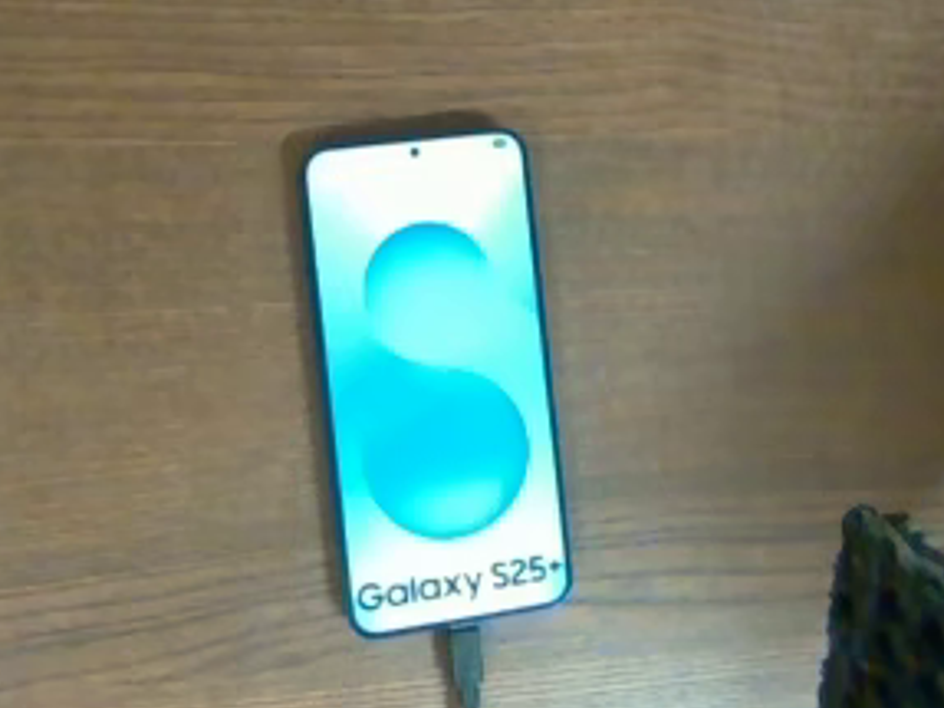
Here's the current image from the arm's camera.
Q1. How far should the jaws open to grab the phone (meters)?
A1. 0.074 m

Q2. Before I go further, how long is the phone (meters)?
A2. 0.157 m

Q3. Distance of the phone from the lens (meters)?
A3. 0.347 m

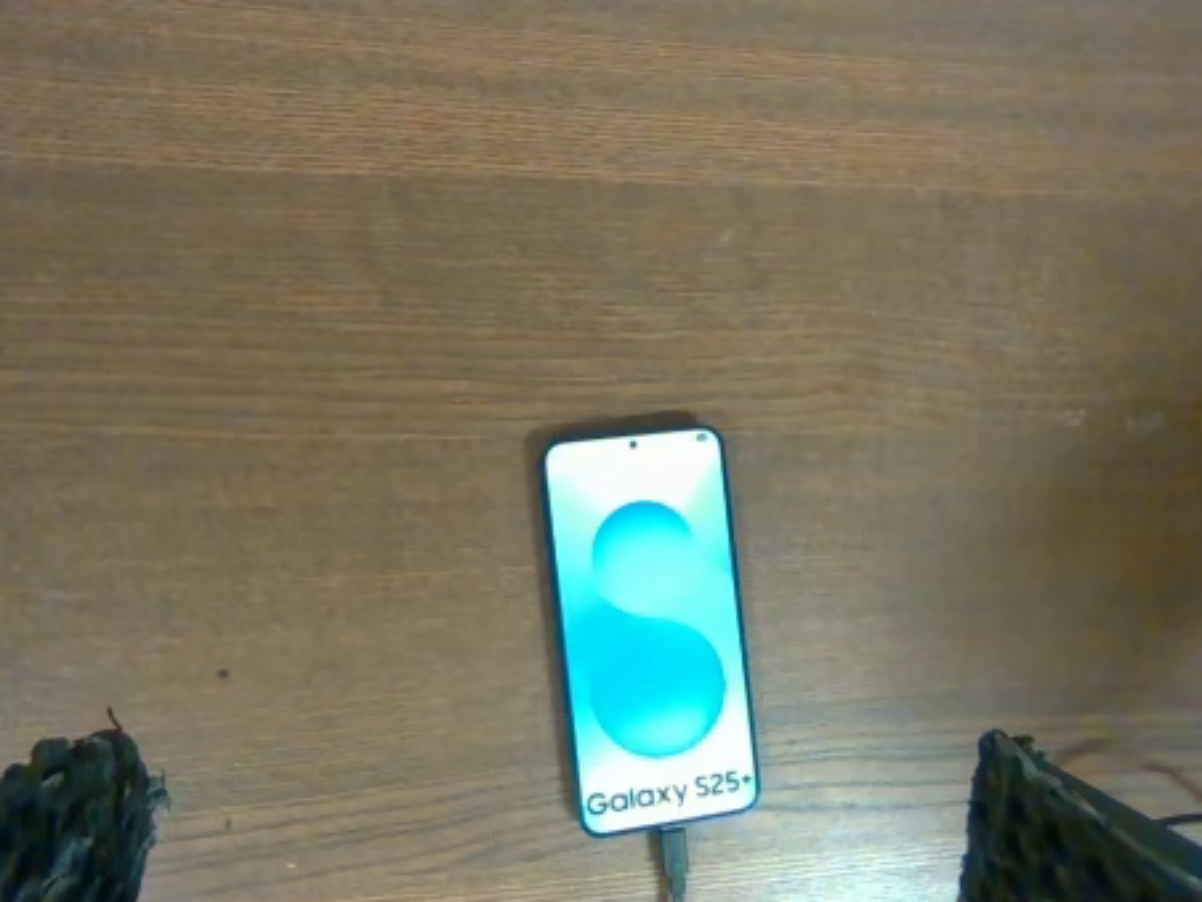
Q4. Distance of the phone from the lens (meters)?
A4. 0.347 m

